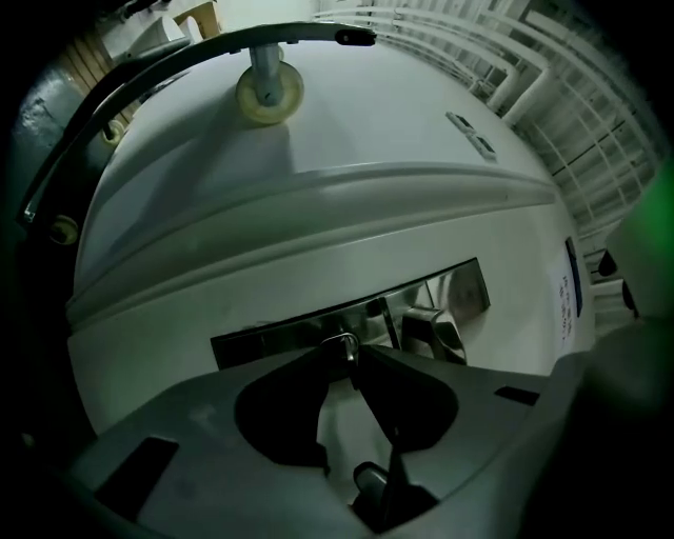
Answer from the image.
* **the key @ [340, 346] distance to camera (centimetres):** 13.6
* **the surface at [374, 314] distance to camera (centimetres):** 13.8
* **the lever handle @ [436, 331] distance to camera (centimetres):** 9.5
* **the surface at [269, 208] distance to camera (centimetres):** 17.6
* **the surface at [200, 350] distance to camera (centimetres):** 12.9
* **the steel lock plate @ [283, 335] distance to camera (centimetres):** 12.8
